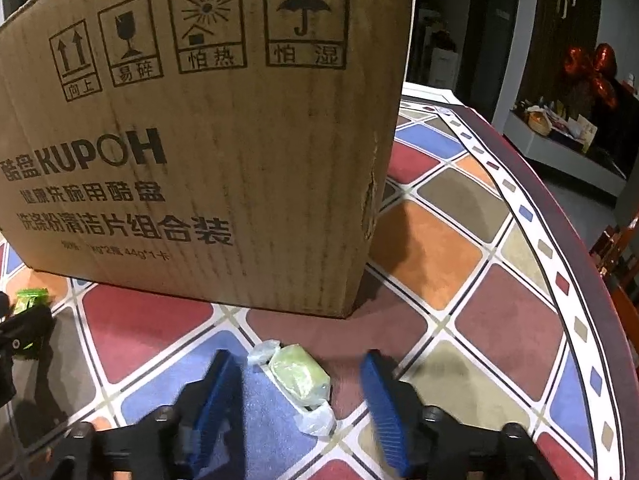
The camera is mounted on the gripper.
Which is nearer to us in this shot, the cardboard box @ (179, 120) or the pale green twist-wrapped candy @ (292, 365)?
the cardboard box
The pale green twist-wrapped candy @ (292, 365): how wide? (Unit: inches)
approx. 0.7 in
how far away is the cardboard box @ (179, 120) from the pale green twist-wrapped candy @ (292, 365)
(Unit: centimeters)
approx. 9.5 cm
